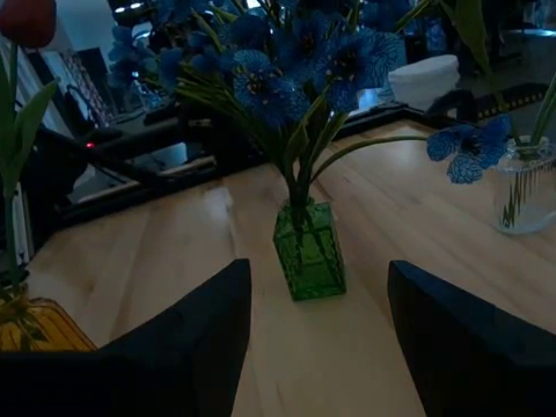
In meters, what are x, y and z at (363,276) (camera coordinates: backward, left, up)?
(-0.357, -0.081, -0.064)

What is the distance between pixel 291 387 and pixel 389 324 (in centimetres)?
9.0

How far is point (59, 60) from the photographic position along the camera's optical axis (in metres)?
4.448

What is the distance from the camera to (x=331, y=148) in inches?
28.07

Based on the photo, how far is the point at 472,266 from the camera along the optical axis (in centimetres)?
32.6

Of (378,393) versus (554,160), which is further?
(554,160)

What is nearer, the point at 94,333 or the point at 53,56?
the point at 94,333

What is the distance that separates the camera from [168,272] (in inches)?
18.18

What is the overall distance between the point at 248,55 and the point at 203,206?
18.92 inches

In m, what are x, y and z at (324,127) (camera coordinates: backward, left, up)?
(-0.240, -0.030, 0.051)

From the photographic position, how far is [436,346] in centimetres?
7.9

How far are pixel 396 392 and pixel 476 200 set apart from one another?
263mm

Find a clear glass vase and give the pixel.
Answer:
(526, 185)

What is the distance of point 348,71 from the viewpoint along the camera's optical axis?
15.0 cm

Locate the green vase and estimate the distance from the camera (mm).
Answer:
(308, 249), 322 mm

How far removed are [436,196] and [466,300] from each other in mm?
405

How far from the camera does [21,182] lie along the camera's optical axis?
664 millimetres

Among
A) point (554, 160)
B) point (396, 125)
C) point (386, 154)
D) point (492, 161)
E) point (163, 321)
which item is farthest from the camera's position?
point (396, 125)

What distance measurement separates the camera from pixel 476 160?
175 millimetres
